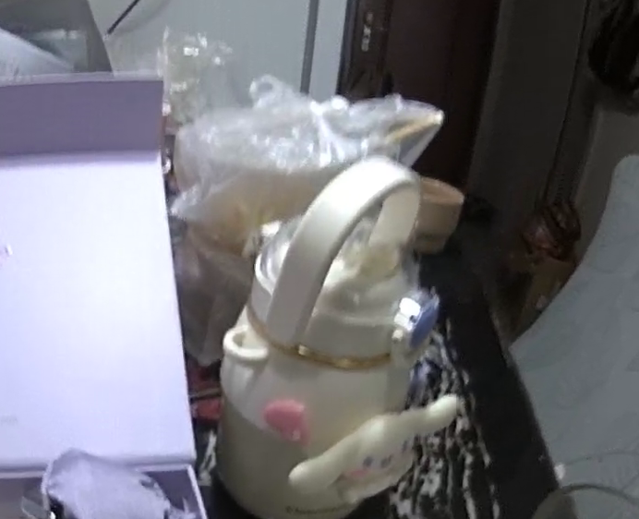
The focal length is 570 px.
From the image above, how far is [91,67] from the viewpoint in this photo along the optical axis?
1.509ft

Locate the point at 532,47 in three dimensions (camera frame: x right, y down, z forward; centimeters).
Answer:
(128.5, -127.9, 304.8)

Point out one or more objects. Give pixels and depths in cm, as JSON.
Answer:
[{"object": "handle", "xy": [323, 236], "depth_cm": 21.9}, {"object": "plastic bag", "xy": [285, 162], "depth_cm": 34.6}]

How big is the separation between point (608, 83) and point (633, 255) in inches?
56.74

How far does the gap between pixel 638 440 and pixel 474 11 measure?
3.420m

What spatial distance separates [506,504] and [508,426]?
88 mm

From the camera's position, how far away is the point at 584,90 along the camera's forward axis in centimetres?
253.7

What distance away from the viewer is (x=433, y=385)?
1.488 feet

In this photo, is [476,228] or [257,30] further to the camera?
[476,228]

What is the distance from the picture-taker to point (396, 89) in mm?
3627

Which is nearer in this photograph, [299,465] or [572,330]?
[299,465]

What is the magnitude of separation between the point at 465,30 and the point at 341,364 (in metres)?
3.673

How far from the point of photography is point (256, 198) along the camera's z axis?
0.352 meters

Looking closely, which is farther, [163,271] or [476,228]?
[476,228]

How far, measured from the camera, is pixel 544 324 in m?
0.819

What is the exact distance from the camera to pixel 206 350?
39.7cm

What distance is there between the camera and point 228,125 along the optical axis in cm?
36.3

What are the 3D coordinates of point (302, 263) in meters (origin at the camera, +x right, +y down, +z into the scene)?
(-0.007, 0.002, 0.224)
